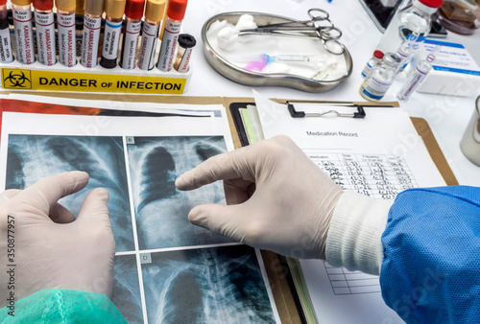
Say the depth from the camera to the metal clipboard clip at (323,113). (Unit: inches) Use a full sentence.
The depth of the metal clipboard clip at (323,113) is 33.1 in.
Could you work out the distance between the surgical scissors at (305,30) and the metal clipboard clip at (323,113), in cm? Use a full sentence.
The 3D distance between the surgical scissors at (305,30) and the metal clipboard clip at (323,113) comes to 15.8 cm.
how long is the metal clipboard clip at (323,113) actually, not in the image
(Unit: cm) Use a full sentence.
The estimate for the length of the metal clipboard clip at (323,113) is 10.4 cm.
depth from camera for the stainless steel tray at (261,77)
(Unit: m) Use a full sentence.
The stainless steel tray at (261,77) is at a depth of 0.840 m.
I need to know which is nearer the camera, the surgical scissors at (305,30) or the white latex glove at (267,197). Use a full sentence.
Out of the surgical scissors at (305,30) and the white latex glove at (267,197), closest to the camera is the white latex glove.
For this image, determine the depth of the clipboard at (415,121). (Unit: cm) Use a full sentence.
The distance from the camera to the clipboard at (415,121) is 89.7 cm.
